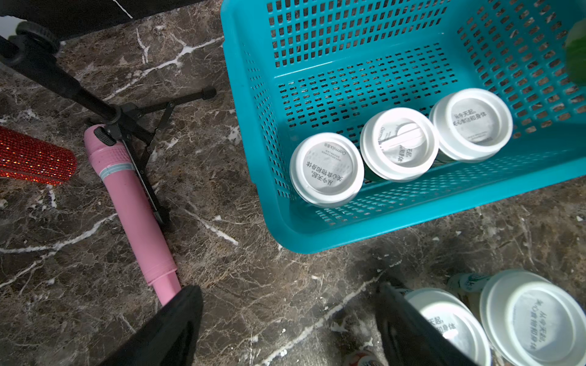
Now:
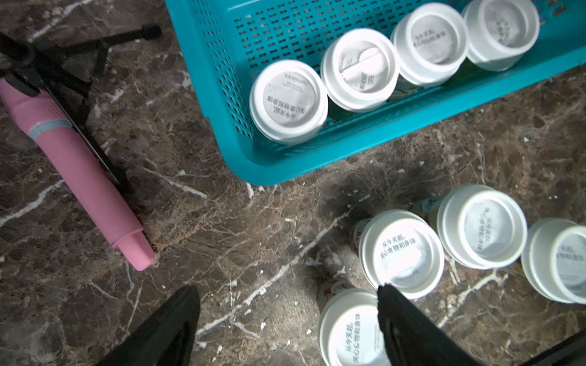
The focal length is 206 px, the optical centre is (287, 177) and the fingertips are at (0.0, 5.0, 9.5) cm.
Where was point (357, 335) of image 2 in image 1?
out of view
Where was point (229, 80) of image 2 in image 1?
[273, 143]
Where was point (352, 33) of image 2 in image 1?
[392, 110]
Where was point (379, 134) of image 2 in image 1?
[417, 213]
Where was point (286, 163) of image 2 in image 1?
[323, 233]
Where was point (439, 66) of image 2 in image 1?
[480, 146]
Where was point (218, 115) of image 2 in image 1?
[265, 181]
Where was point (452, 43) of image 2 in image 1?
[494, 124]
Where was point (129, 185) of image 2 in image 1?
[170, 224]
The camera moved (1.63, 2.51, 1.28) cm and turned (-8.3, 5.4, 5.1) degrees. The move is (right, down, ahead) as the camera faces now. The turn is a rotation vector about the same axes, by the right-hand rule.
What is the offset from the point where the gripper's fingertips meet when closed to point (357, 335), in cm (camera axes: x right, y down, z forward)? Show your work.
In image 1: out of view, so can't triangulate
Estimated depth ≈ 17.7 cm
Right of the camera ≈ 6.0 cm
Down from the camera ≈ 12.7 cm
From the fingertips = (right, down, depth) - fingertips = (6.0, 12.7, 17.7) - (0.0, 5.0, 9.5) = (6.0, 7.7, 8.2) cm
Between the fingers? no
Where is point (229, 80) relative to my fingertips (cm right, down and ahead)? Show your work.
In image 1: (273, 143)
Lens distortion: small, but non-square pixels can throw off triangulation
Estimated depth ≈ 20.0 cm
Right of the camera ≈ -5.6 cm
Down from the camera ≈ -8.8 cm
From the fingertips = (right, down, depth) - fingertips = (-5.6, -8.8, 20.0) - (0.0, 5.0, 9.5) = (-5.6, -13.8, 10.5) cm
Between the fingers? no
